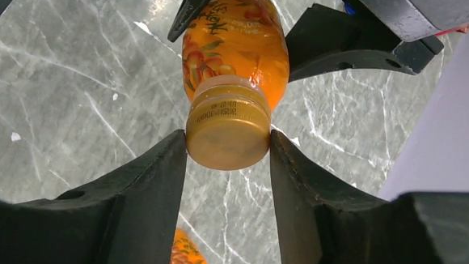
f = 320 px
How far forward until the jaws are level with the bottle at (234, 51) (centimetres)? Reply in plain English.
Projected onto the approach axis, the distance from the fingertips to the bottle at (234, 51) comes to 4.0 cm.

By how much, and which way, is the bottle at (234, 51) off to the side of the gripper (centimetres)? Reply in plain English.
Centering the tool tip on the bottle at (234, 51) calls for a sideways translation of 0.3 cm right.

How far away is the cap at (227, 128) from the hand's fingertips (centimetres)? Reply in plain English.
The distance separating the cap at (227, 128) from the fingertips is 1.4 cm.

